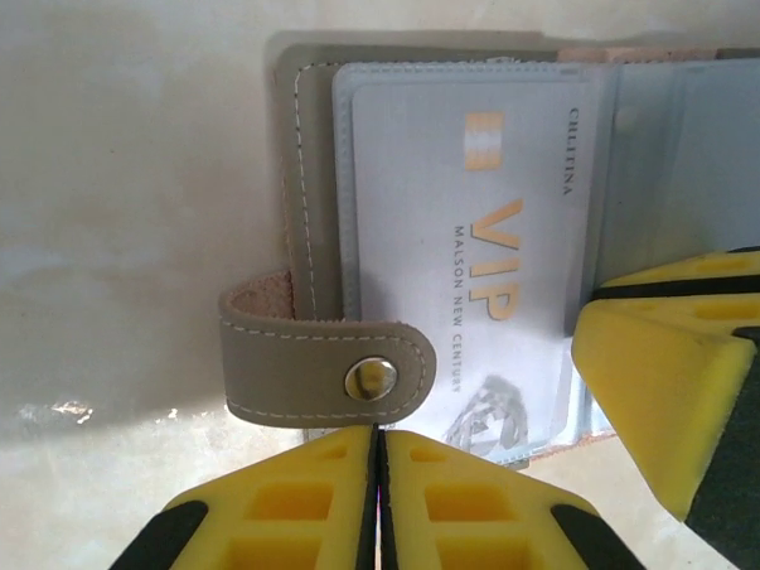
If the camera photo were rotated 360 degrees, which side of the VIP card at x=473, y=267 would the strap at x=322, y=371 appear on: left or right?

left

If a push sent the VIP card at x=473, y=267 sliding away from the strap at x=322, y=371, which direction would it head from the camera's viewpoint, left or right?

right

